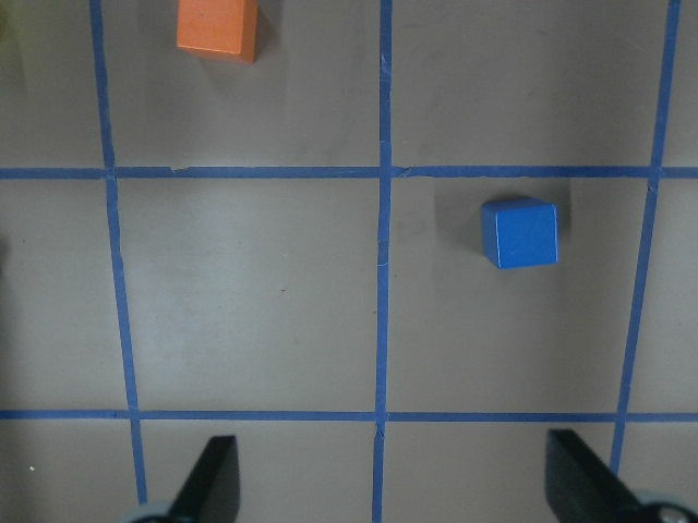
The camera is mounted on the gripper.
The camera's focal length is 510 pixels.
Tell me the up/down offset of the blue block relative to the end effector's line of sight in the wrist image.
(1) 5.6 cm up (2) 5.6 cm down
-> (1) 5.6 cm up
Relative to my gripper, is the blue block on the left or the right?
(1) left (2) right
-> (2) right
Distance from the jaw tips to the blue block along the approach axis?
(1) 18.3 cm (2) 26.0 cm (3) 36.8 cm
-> (2) 26.0 cm
